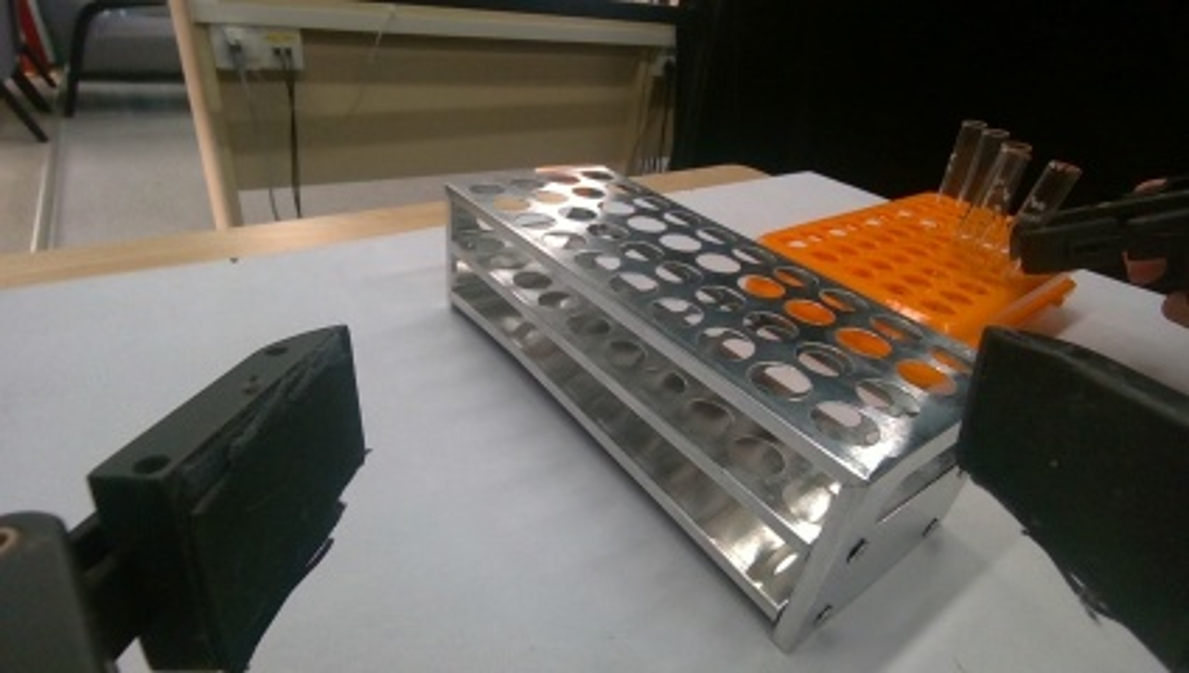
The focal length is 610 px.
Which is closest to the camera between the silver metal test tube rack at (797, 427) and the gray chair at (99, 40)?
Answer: silver metal test tube rack
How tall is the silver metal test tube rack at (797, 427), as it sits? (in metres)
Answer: 0.075
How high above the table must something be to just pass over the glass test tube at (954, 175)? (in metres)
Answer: 0.115
